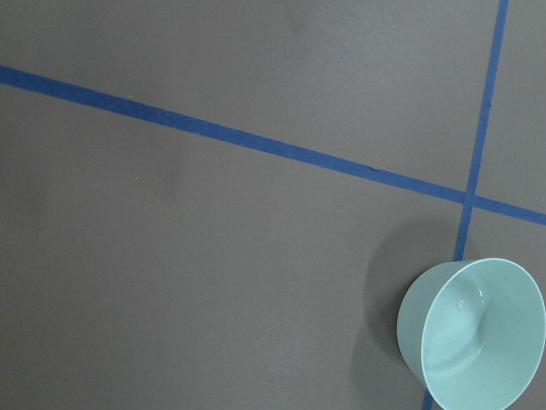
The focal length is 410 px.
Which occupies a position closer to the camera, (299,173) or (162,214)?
(162,214)

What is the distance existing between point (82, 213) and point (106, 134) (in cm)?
5.0

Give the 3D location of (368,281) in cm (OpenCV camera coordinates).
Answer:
(7.3, 5.9, 31.5)

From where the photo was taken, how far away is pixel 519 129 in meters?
0.354

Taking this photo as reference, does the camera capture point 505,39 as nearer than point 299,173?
No

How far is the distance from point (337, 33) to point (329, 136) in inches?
2.91

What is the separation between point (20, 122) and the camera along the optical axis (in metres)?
0.238

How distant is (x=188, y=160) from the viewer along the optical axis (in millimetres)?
269

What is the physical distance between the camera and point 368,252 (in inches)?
12.35

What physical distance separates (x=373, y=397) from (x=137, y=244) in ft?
0.709

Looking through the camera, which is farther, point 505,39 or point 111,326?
point 505,39

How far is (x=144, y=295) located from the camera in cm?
26.4

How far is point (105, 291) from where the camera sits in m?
0.256

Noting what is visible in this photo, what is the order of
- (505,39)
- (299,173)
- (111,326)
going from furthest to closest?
(505,39) > (299,173) > (111,326)

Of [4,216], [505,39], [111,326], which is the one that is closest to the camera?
[4,216]

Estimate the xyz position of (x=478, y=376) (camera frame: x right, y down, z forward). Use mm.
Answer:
(166, 139, 330)

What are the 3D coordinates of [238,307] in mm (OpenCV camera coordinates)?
(-24, 71, 284)

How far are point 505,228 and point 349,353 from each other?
0.175 metres

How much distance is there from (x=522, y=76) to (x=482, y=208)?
0.120 metres

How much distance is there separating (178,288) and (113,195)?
0.239 feet

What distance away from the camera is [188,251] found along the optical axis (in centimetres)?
27.1

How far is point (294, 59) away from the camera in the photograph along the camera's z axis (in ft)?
0.946

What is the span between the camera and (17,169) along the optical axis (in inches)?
9.39
